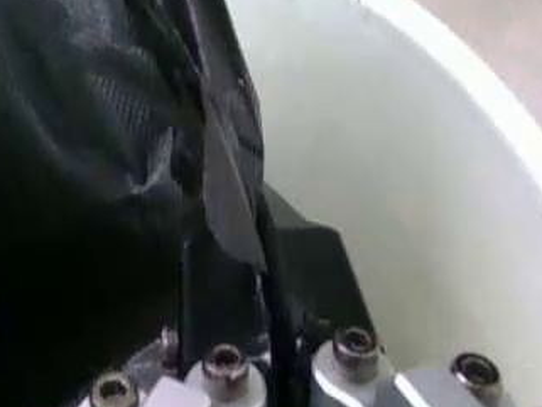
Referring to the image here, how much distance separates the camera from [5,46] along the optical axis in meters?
0.130

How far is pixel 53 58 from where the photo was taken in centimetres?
12.9

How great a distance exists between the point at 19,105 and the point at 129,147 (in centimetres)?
3.1

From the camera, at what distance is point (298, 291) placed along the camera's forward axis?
10.4 cm

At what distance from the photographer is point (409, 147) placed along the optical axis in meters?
0.221

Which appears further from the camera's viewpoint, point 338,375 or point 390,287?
point 390,287

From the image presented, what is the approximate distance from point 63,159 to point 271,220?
5.5 cm

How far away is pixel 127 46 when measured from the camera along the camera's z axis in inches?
5.03

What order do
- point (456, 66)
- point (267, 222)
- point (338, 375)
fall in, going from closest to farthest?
1. point (338, 375)
2. point (267, 222)
3. point (456, 66)

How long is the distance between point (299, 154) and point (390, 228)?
4.7 centimetres

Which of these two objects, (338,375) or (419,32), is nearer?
(338,375)

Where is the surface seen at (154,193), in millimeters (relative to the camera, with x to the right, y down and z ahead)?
(-28, -2, 128)

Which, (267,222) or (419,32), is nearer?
(267,222)

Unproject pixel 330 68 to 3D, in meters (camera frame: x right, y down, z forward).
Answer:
(0.023, -0.041, 0.227)

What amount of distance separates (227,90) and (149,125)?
2.0 centimetres

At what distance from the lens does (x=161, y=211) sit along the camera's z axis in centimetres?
12.9

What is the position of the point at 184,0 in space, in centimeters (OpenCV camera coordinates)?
(-2.0, -3.5, 12.5)

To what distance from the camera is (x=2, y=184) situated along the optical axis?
13.7 cm

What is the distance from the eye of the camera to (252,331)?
0.328 ft

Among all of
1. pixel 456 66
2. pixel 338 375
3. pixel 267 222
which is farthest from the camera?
pixel 456 66

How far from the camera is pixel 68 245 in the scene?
0.137 meters

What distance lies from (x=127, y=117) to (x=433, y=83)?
0.121 m
